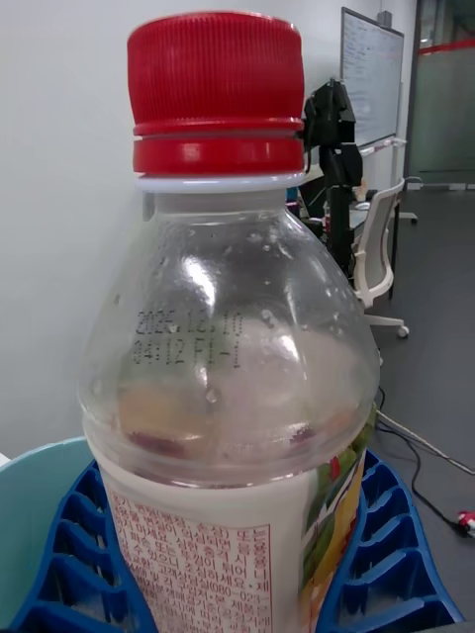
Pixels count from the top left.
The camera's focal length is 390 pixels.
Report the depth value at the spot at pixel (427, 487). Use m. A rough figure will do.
1.40 meters
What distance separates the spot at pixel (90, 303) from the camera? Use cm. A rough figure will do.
162 centimeters
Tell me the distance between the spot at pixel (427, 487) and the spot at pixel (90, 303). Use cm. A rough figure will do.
149 centimeters
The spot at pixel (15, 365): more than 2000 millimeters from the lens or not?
no
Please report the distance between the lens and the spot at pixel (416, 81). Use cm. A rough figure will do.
533 centimeters
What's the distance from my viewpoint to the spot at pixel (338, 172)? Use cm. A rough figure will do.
57 centimeters
